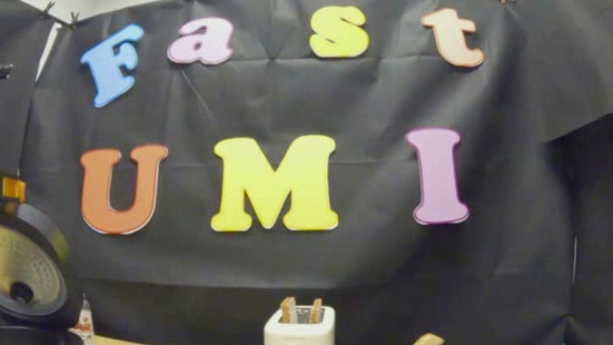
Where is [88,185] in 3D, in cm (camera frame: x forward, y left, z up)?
(95.5, 66.8, -2.3)

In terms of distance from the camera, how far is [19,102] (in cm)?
94.6

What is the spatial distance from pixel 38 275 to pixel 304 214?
674 mm

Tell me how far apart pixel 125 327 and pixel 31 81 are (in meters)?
1.06

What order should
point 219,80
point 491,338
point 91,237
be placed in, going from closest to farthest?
point 491,338, point 91,237, point 219,80

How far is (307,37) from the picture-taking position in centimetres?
108.4

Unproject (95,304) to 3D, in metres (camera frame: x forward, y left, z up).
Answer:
(0.859, 0.632, -0.426)

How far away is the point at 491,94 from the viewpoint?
3.180 ft

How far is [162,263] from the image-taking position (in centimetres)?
90.4

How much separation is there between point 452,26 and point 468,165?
0.57 meters

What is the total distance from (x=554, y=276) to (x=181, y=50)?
140.8 centimetres

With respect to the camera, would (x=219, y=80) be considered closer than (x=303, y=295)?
No

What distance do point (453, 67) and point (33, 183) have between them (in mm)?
1417

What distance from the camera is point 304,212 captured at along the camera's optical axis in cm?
95.0

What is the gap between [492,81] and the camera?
3.207 feet

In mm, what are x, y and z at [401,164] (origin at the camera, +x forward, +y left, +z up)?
(953, -258, 30)

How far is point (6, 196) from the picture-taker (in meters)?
0.30

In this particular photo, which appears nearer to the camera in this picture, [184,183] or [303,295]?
[303,295]

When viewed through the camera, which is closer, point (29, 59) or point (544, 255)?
point (544, 255)

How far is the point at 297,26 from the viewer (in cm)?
109.3

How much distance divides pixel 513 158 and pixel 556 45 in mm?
465

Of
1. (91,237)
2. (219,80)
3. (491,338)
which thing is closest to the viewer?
(491,338)

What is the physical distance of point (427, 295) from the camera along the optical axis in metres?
0.88
